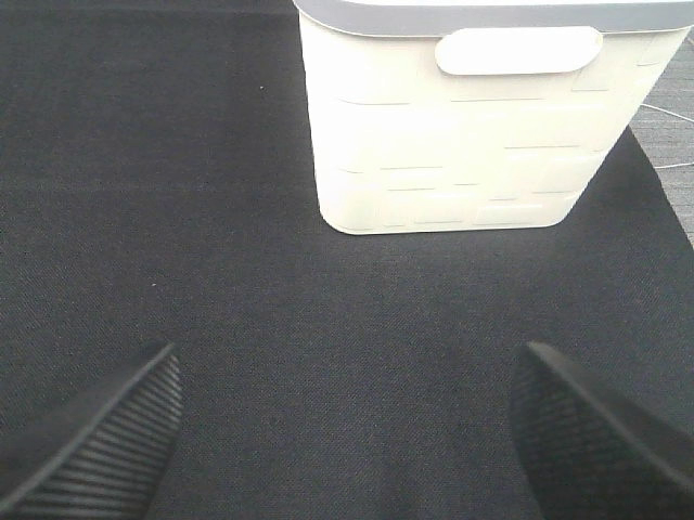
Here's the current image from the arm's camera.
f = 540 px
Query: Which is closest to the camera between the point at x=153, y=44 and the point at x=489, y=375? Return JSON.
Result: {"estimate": "point at x=489, y=375"}
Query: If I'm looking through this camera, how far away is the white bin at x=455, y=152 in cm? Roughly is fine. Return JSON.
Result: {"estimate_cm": 36}
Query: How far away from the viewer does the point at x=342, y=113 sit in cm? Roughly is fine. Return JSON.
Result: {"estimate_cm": 32}
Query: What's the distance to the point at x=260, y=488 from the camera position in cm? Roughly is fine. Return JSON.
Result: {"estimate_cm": 31}
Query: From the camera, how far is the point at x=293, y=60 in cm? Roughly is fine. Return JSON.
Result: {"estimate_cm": 58}
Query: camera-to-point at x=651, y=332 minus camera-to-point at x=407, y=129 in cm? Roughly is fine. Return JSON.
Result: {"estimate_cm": 5}
